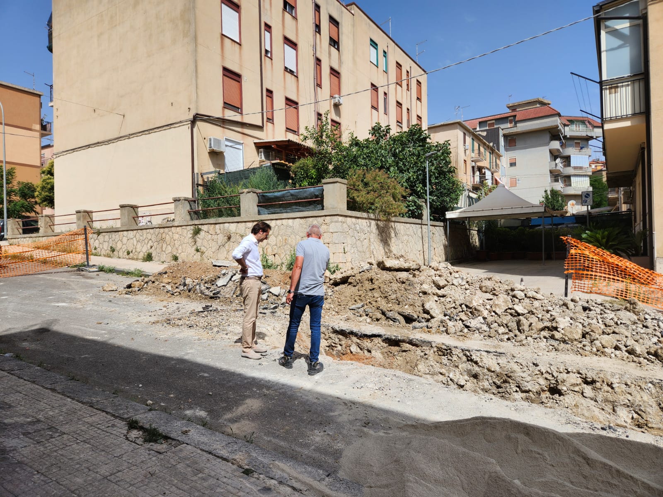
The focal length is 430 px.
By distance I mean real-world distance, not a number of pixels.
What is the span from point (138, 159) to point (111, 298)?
37.0ft

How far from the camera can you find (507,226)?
25938mm

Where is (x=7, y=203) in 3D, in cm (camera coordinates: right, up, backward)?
(-2087, 292, -2758)

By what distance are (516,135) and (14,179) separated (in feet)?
189

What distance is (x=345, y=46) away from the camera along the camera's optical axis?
27.2 metres

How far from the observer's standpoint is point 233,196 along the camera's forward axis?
46.5 ft

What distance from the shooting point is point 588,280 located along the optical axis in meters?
10.0

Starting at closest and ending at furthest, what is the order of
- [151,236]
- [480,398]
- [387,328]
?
1. [480,398]
2. [387,328]
3. [151,236]

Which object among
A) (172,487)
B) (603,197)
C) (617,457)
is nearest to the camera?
(172,487)

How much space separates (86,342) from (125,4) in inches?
762

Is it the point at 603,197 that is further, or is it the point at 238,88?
the point at 603,197

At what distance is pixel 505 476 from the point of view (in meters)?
2.65

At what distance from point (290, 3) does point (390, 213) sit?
15.1m

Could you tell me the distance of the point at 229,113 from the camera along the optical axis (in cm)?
1897

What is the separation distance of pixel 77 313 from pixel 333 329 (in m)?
4.97

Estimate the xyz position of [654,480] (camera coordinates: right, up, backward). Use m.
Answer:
(2.09, -1.50, -2.77)

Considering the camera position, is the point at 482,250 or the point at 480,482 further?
the point at 482,250

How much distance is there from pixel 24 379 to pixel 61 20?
25266 millimetres

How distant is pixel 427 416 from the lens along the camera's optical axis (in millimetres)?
4062

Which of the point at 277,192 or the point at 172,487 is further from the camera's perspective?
the point at 277,192

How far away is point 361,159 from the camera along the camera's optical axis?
55.8ft

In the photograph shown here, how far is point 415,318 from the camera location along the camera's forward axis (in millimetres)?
7555

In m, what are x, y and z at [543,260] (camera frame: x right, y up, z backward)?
(9.46, -0.55, -19.12)
